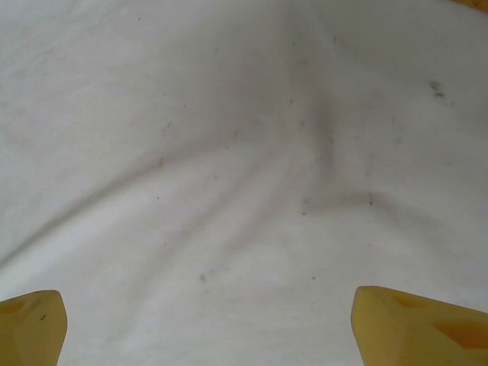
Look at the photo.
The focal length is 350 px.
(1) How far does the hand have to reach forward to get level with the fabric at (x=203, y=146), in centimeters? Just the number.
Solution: 12.7
